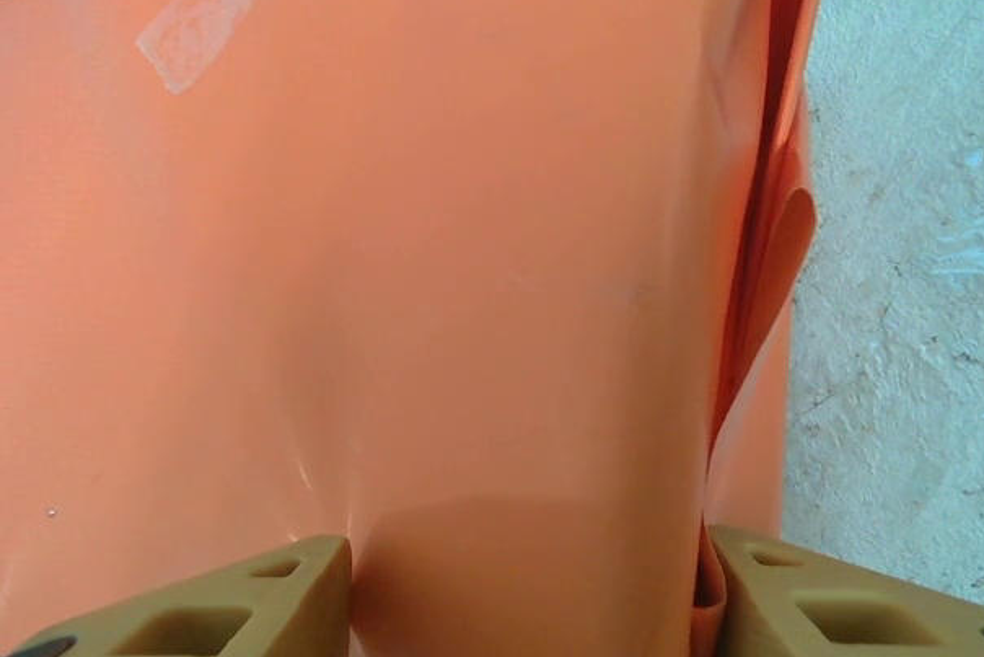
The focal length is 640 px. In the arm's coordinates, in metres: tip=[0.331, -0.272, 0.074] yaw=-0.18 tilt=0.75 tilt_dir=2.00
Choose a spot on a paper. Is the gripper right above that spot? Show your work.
Paper: pixel (489, 266)
Going straight down, the gripper lands at: (520, 558)
Error right in the image ~ 0.002 m
Error up in the image ~ 0.041 m
Image right, in the arm's axes = (cos(yaw), sin(yaw)) = (cos(-0.18), sin(-0.18)) = (0.984, -0.179)
Image up, in the arm's axes = (-sin(yaw), cos(yaw)) = (0.179, 0.984)
Move = error right * image right + error up * image up = 0.002 * (0.984, -0.179) + 0.041 * (0.179, 0.984) = (0.009, 0.040) m
New position = tip + move = (0.331, -0.272) + (0.009, 0.040) = (0.340, -0.232) m
Distance to move = sqrt(0.009**2 + 0.040**2) = 0.041 m
Lined up (within 0.02 m)? 0.041 >= 0.02, so no
